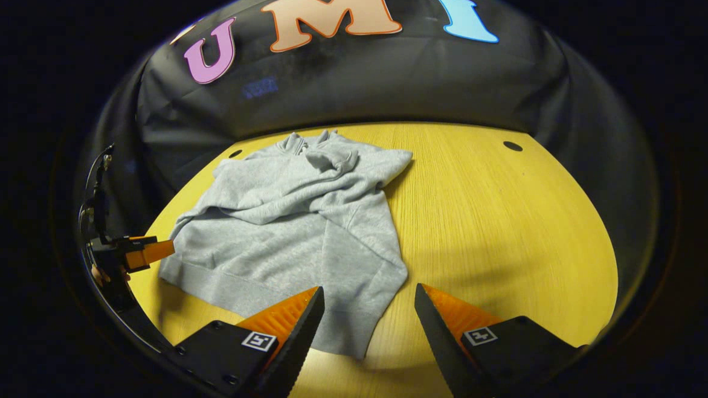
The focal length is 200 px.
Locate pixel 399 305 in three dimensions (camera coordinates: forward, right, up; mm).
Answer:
(154, 41, -114)

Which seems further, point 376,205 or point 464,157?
point 464,157

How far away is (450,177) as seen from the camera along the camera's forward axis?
11.54 inches

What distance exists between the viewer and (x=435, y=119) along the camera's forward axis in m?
0.490

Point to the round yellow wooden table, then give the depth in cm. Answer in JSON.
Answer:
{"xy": [510, 229], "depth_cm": 19.1}

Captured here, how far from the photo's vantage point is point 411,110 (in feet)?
1.589

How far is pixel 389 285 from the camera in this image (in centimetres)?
16.7

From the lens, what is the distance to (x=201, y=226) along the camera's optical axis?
0.896 ft

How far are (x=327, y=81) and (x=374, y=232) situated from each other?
50.1 centimetres

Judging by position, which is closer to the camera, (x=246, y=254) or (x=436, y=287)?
(x=436, y=287)

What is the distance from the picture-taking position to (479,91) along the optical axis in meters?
0.377

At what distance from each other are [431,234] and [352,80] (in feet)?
1.622

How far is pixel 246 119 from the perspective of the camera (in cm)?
57.0

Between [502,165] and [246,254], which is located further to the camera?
[502,165]

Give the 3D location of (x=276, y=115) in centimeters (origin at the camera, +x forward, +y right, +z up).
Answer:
(55.6, -26.1, 31.7)

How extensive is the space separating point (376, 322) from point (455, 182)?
10.08 inches

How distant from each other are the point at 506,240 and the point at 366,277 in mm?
181

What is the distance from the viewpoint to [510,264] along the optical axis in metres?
0.156
